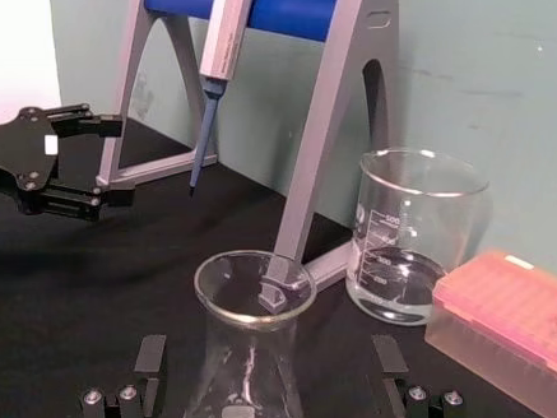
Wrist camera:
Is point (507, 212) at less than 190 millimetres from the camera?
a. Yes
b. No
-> b
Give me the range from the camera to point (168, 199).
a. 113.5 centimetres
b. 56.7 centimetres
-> b
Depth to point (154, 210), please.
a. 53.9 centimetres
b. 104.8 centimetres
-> a
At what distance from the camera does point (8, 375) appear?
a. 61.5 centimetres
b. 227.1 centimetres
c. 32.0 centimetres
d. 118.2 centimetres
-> c
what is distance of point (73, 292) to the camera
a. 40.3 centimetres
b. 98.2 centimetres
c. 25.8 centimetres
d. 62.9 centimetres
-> a
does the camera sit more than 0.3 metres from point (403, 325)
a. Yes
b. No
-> a
